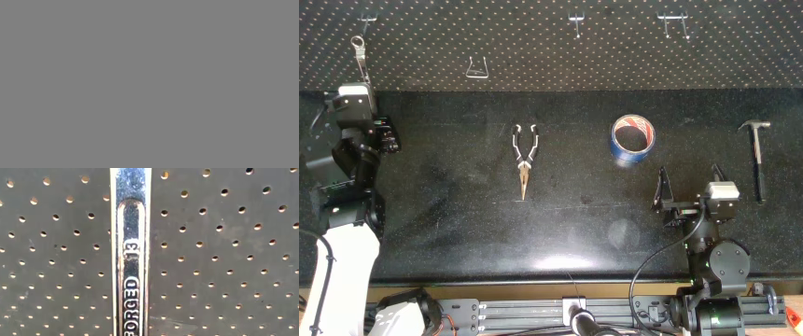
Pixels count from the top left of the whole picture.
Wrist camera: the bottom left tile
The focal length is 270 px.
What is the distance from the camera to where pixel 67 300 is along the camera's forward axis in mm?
241

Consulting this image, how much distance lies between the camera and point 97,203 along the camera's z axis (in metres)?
0.190

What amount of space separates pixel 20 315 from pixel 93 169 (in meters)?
0.165

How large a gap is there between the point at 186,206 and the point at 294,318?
150 millimetres

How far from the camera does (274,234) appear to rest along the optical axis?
0.204 metres

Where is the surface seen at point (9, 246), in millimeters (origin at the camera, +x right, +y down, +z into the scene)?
(-112, -5, 209)

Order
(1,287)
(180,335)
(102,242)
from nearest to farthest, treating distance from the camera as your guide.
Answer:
(102,242) → (1,287) → (180,335)

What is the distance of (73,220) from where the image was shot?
19.7 cm

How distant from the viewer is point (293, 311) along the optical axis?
9.71 inches

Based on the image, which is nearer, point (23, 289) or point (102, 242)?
point (102, 242)

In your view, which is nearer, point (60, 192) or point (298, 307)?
point (60, 192)

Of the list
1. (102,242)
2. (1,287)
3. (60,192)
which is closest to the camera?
(60,192)

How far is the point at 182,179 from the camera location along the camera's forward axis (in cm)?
18.3

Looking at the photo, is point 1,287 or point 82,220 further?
point 1,287

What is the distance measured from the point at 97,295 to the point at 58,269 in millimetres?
41

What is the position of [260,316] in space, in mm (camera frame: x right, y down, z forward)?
(100, 58, 250)

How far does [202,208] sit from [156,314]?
108 millimetres

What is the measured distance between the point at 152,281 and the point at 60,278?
0.257 ft

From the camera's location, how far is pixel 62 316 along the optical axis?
0.252 metres

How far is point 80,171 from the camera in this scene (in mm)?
178

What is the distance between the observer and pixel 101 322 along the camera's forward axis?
10.11 inches

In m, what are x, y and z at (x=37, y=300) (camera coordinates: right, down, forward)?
(-0.105, 0.046, 0.242)

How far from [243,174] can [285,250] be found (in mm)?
70
